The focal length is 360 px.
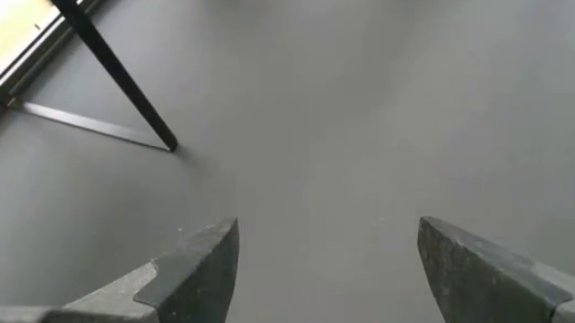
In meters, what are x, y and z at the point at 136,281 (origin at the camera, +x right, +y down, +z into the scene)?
(-0.028, 0.022, 0.066)

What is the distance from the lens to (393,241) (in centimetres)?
22.7

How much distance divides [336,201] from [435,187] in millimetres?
68

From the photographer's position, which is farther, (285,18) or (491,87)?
(285,18)

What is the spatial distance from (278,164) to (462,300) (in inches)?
7.94

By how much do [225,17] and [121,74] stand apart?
18.9 cm

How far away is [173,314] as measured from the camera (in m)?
0.064

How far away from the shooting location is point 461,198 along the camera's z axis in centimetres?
23.5

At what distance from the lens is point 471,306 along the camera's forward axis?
0.253 feet

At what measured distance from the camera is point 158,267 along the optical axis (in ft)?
0.238

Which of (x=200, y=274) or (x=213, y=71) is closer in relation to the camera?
(x=200, y=274)

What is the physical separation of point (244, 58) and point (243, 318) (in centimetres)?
23.4

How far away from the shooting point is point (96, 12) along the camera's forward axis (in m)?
0.427

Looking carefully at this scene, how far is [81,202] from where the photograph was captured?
0.284 metres

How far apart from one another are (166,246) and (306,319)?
0.111 metres

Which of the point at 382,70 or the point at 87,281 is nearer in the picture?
the point at 87,281

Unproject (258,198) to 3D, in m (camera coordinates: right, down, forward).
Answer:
(-0.021, 0.027, 0.261)

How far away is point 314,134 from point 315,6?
16.4 cm

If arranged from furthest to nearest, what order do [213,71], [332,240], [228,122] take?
[213,71]
[228,122]
[332,240]

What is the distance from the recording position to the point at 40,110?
351mm

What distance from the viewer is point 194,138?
302 millimetres

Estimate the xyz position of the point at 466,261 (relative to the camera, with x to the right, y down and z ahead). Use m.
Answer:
(0.040, 0.023, 0.079)

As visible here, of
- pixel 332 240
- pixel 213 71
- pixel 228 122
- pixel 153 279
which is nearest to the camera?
pixel 153 279
